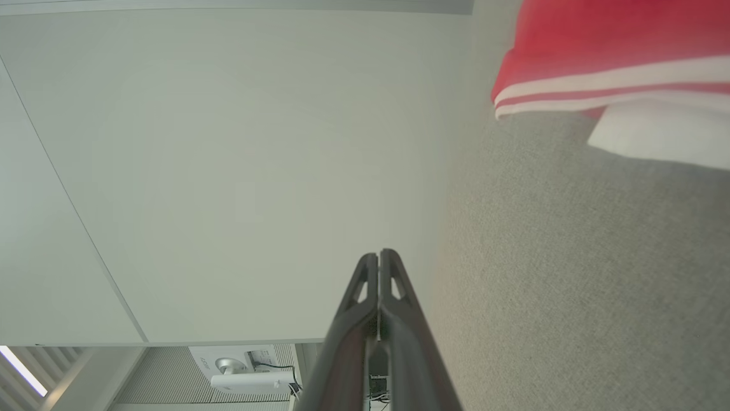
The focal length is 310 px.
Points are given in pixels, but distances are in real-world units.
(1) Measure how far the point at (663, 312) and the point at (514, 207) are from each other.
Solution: around 12.7 cm
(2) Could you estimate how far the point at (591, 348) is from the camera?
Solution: around 16.0 cm
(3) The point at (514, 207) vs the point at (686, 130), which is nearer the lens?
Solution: the point at (686, 130)
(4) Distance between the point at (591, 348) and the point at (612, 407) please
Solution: around 3.0 cm
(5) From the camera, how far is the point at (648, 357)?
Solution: around 13.0 cm
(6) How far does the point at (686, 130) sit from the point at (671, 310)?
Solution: around 7.6 cm
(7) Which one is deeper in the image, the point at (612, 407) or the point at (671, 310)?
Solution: the point at (612, 407)
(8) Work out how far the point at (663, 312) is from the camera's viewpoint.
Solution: around 12.6 cm
